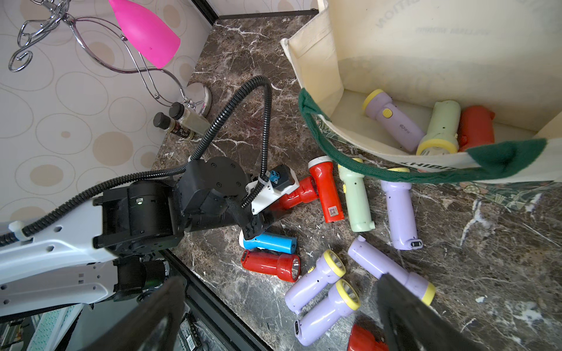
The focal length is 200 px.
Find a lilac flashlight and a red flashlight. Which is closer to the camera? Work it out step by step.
Lilac flashlight: at (328, 271), depth ≈ 32.9 cm
Red flashlight: at (282, 266), depth ≈ 36.7 cm
Comparison: 32.9 < 36.7
Answer: lilac flashlight
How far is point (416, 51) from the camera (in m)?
0.30
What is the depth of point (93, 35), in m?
0.51
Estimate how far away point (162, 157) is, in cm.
66.5
